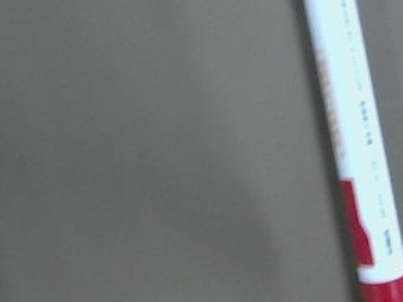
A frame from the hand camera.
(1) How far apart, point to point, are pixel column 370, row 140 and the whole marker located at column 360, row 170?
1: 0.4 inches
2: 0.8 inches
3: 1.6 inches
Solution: 1: 0.4 inches
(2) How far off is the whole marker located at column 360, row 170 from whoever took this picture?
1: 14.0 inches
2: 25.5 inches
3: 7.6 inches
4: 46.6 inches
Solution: 3: 7.6 inches
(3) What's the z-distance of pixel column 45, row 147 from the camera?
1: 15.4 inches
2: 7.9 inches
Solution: 2: 7.9 inches
